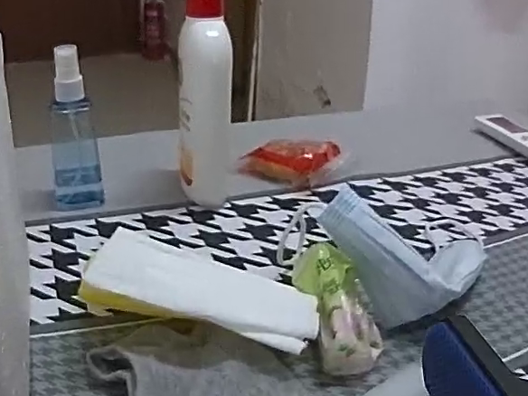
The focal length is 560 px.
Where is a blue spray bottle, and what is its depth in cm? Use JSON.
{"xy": [73, 134], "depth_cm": 42.1}
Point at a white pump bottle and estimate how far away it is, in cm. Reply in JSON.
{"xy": [204, 98], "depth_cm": 40.7}
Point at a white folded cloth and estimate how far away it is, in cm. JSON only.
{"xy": [195, 292], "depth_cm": 26.6}
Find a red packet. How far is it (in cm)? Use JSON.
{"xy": [290, 156], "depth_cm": 47.9}
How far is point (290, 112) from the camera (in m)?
2.037
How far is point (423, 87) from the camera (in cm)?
155.3
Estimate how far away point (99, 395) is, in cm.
26.3
